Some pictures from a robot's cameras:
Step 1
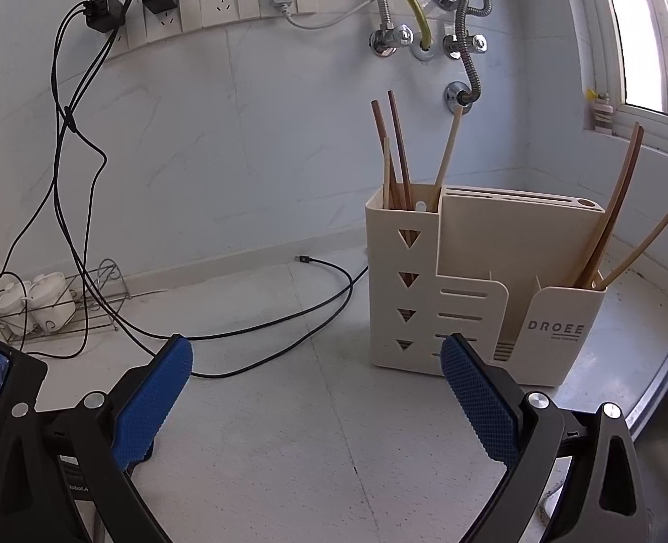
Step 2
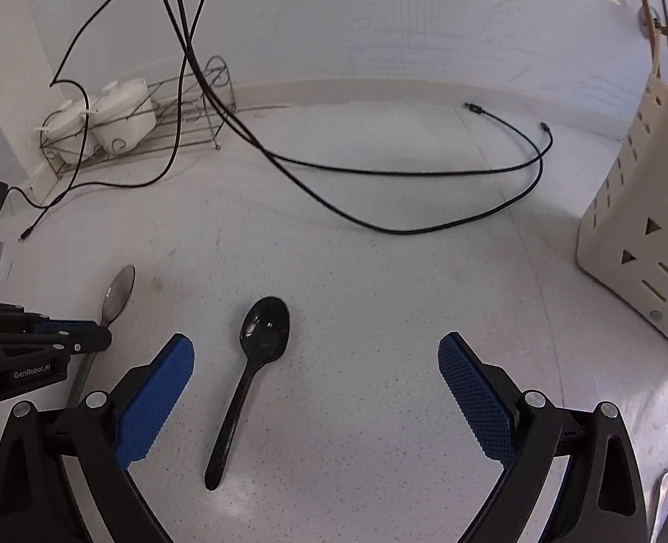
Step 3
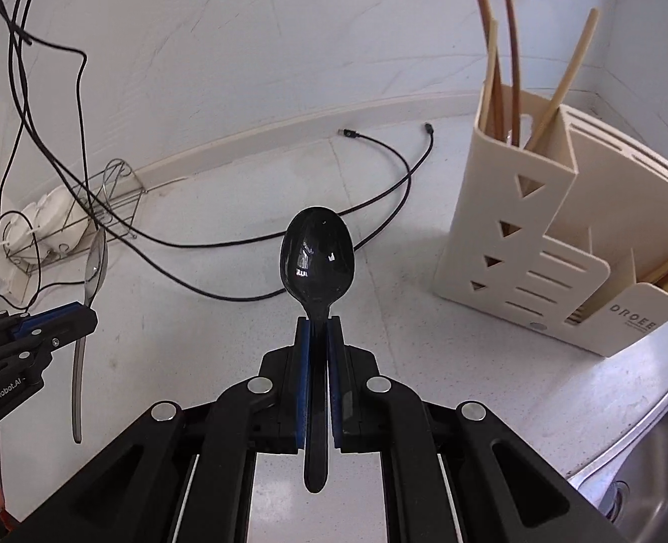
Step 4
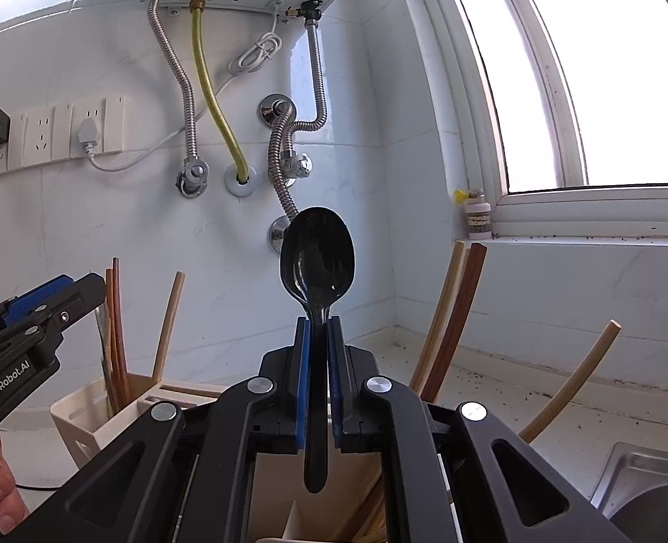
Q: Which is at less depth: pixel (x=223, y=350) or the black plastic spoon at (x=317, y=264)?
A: the black plastic spoon at (x=317, y=264)
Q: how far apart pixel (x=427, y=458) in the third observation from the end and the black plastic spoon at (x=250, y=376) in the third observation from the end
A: 0.113 m
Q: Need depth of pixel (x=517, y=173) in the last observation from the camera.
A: 0.445 m
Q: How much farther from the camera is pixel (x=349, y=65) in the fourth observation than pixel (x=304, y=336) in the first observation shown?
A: 0.165 m
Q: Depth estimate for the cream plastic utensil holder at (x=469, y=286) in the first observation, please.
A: 0.220 m
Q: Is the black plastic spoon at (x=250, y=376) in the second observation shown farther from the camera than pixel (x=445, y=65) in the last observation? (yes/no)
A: no
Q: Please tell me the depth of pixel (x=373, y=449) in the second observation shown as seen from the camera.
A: 0.150 m
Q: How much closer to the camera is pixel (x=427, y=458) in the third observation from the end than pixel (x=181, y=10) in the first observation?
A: 0.132 m
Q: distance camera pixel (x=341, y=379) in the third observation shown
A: 0.087 m
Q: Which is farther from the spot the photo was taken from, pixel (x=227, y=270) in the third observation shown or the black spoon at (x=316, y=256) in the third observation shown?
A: pixel (x=227, y=270) in the third observation shown
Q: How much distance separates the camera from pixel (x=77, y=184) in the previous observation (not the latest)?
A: 0.361 m
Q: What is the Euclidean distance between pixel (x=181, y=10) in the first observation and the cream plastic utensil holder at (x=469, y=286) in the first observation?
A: 0.499 m
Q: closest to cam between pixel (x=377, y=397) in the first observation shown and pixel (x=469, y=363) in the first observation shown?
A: pixel (x=469, y=363) in the first observation shown
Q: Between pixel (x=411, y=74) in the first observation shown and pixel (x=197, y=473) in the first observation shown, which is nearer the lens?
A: pixel (x=197, y=473) in the first observation shown
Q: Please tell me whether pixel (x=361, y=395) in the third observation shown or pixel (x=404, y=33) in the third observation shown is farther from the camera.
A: pixel (x=404, y=33) in the third observation shown
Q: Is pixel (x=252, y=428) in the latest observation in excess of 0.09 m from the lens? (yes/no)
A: no
